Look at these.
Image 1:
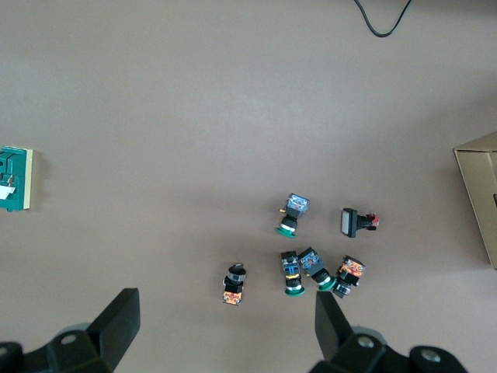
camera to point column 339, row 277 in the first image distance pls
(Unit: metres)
0.569 metres
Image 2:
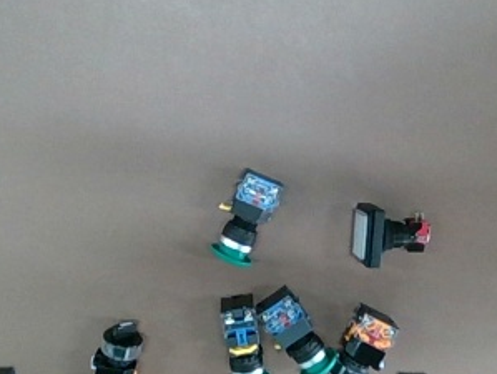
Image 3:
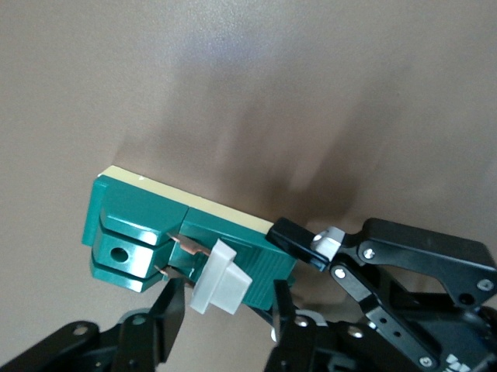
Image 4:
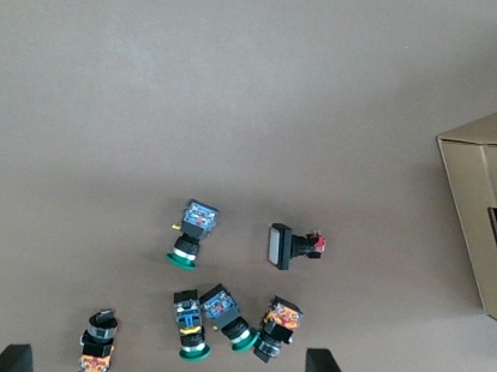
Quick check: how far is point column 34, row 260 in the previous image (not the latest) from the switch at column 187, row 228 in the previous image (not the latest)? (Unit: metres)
0.126 metres
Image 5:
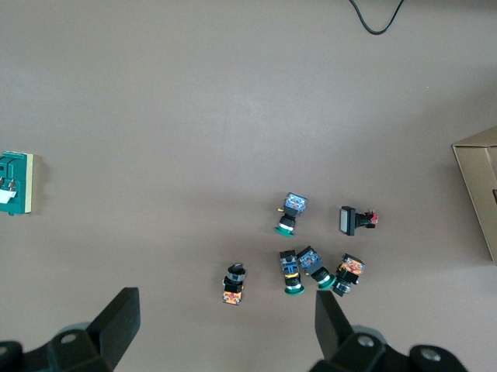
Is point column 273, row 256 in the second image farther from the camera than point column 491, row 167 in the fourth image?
yes
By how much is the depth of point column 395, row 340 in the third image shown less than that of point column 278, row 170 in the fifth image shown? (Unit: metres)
0.426 metres
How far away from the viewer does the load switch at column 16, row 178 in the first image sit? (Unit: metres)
0.561 metres
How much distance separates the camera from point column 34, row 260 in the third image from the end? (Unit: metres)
0.202 metres
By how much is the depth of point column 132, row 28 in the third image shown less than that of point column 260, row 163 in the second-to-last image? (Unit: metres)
0.411 metres
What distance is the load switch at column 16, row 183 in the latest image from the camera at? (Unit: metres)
0.569 metres
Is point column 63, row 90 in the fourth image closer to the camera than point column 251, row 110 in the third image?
no
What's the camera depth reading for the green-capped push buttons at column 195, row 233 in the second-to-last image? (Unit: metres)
0.533 metres
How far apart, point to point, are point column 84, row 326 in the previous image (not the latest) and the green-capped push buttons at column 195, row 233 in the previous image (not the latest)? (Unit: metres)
0.188 metres
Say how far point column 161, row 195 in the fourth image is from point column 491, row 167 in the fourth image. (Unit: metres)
0.357 metres
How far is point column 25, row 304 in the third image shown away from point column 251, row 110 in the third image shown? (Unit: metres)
0.213 metres
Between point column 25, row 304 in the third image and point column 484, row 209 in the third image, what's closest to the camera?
point column 484, row 209 in the third image
